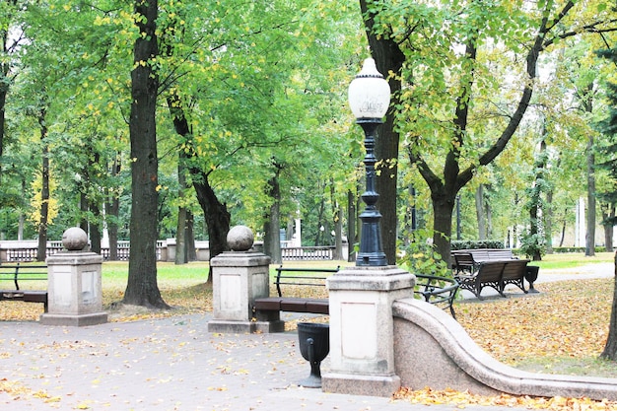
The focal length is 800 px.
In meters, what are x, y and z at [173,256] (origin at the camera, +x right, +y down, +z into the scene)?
(-8.04, 3.06, 47.62)

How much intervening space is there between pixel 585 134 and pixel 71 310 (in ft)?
47.1

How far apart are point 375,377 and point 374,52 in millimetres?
7425

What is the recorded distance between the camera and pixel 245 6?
19016 mm

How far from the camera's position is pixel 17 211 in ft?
130

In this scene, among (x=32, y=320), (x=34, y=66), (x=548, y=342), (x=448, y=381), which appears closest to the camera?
(x=448, y=381)

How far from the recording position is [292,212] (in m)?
48.0

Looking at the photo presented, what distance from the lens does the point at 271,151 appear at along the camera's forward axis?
2128 cm

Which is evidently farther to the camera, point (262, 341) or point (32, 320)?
point (32, 320)

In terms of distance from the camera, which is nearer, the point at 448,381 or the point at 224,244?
the point at 448,381

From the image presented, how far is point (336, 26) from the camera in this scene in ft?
79.6

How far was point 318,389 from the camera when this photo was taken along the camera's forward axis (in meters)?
8.26

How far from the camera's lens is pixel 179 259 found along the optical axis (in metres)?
40.0

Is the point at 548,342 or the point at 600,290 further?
the point at 600,290

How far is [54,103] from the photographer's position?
1977cm

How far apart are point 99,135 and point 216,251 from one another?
1143 centimetres

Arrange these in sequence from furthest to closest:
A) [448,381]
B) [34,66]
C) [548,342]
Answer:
[34,66], [548,342], [448,381]

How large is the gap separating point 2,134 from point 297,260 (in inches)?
983

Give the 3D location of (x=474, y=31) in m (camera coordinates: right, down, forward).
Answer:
(2.76, -2.90, 13.25)

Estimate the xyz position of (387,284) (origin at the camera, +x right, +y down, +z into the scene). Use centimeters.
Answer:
(77, 77, 775)

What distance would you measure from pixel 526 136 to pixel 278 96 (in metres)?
7.51

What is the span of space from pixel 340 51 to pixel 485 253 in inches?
302

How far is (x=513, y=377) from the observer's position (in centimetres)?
720
